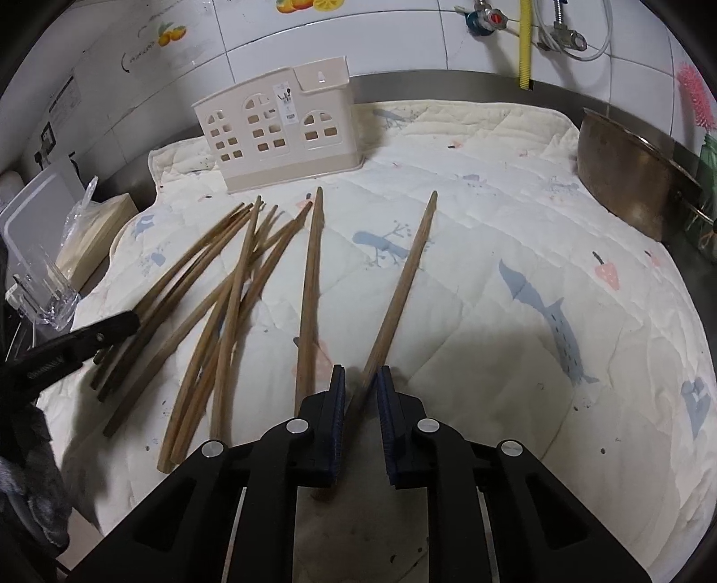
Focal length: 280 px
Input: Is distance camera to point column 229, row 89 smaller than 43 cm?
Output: Yes
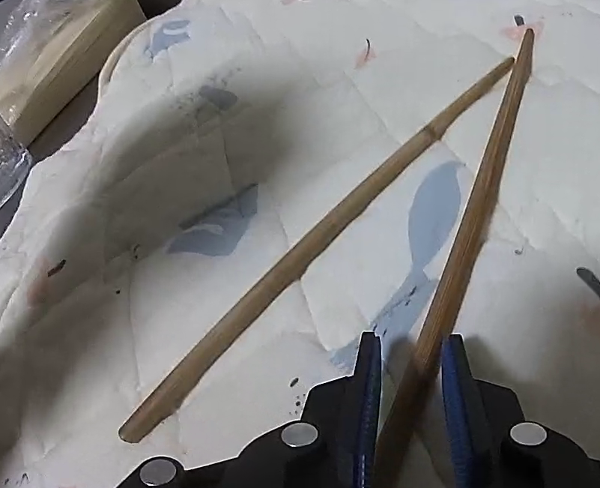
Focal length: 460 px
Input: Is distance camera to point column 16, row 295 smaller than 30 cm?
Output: Yes
